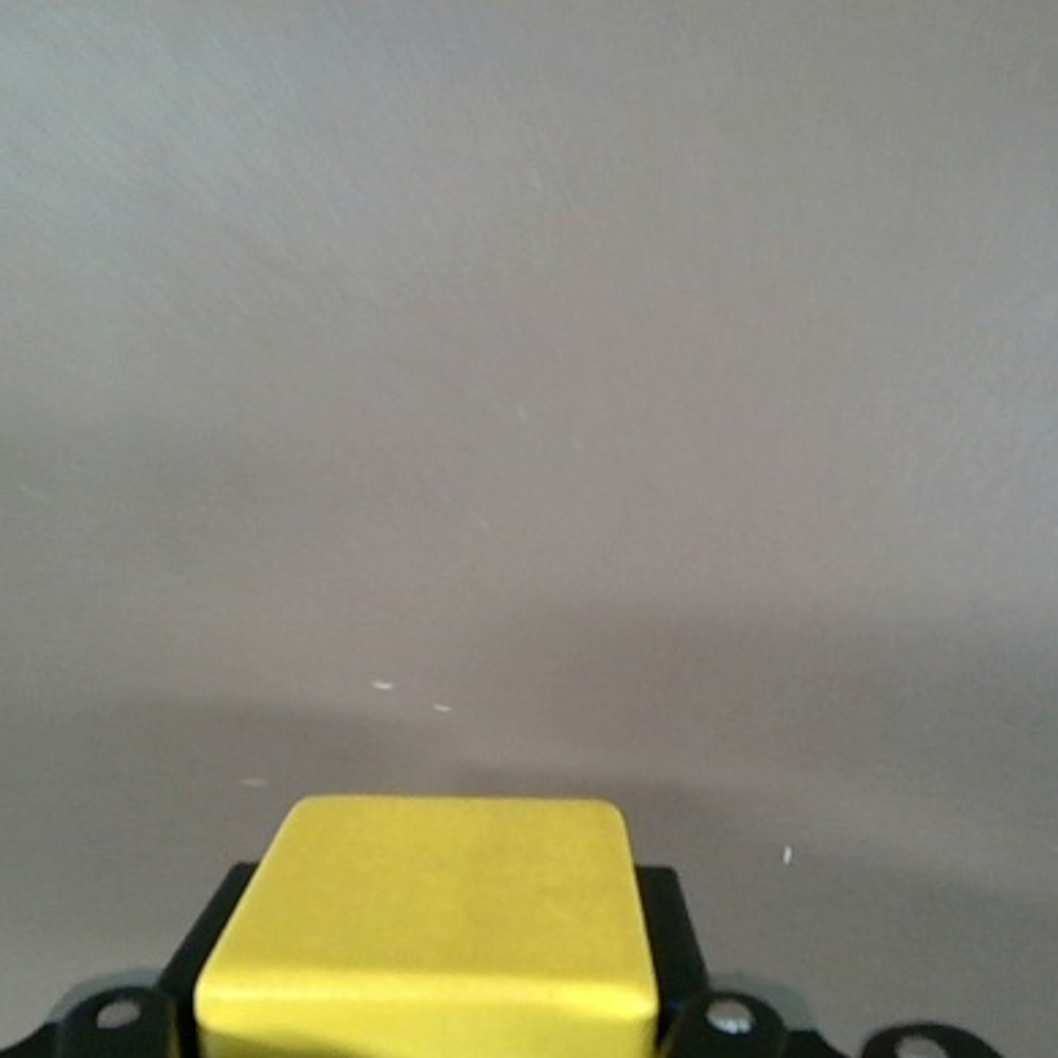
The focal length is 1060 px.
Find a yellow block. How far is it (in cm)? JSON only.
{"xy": [428, 980], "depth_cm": 10.9}
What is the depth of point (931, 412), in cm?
20.6
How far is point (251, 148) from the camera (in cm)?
20.5
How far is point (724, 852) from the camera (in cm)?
21.9
